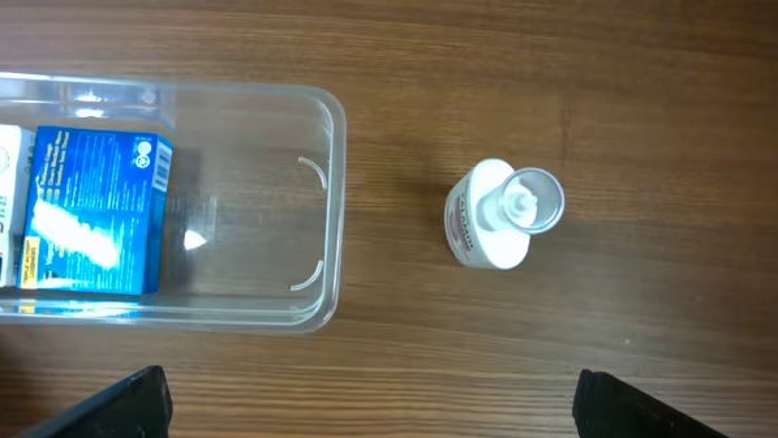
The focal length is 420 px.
left-right and up-down from the gripper axis to the white Hansaplast box @ (x=0, y=142) (m)	left by 0.252 / up by 0.011
tool tip to the white bottle @ (x=504, y=206) along axis (m)	0.111
the white bottle @ (x=504, y=206) left-right relation to gripper	right
